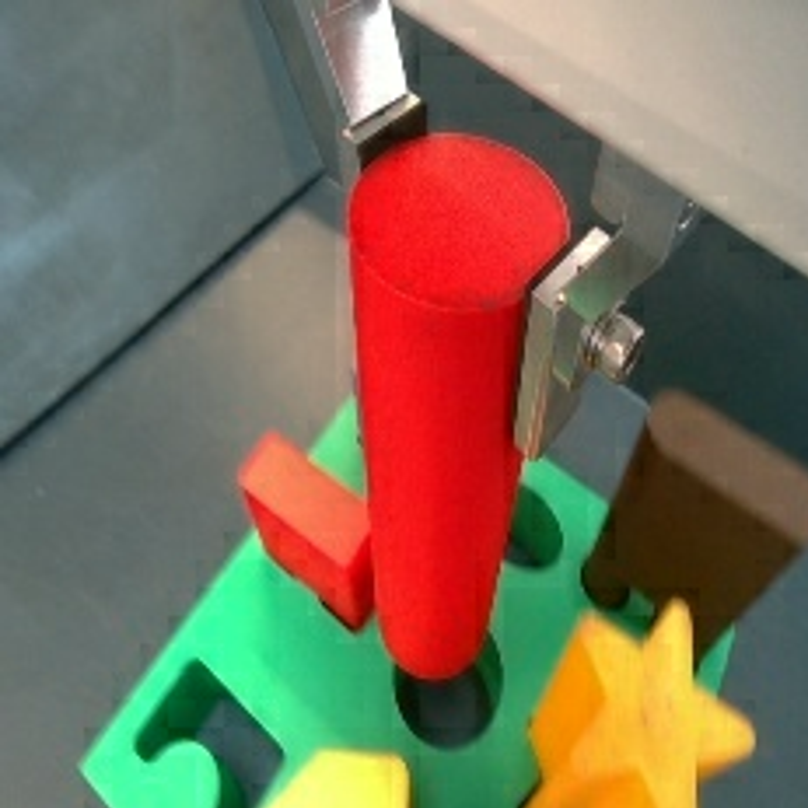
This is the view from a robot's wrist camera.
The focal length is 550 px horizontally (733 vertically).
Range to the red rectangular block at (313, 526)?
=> Approximately 0.237 m
